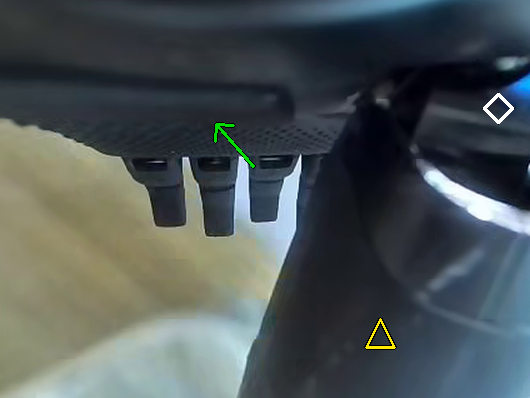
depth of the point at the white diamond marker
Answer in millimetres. Close to 56 millimeters.
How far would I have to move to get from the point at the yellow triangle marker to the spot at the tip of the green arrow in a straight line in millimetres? Around 45 millimeters, point to point.
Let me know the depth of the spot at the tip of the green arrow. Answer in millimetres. It's roughly 70 millimeters from the lens.
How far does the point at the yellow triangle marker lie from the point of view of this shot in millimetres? It's roughly 61 millimeters from the lens.
